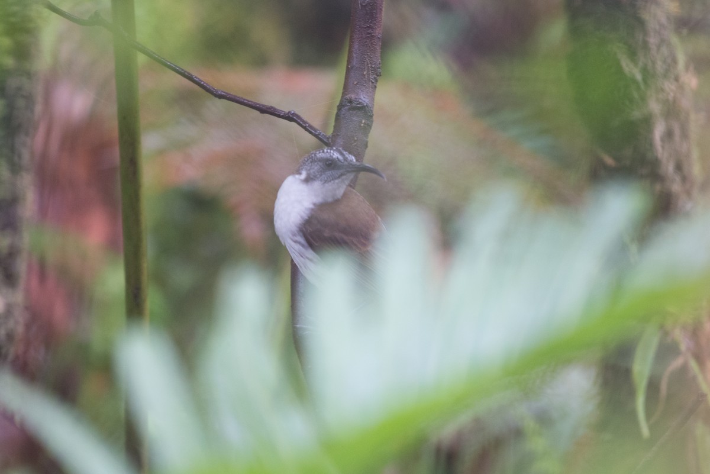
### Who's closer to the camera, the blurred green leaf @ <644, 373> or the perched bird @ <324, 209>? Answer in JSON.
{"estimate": "perched bird"}

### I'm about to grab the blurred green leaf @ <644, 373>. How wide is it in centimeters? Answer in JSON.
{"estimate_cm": 1.4}

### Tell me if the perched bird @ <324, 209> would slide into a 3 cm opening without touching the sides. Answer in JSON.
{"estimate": false}

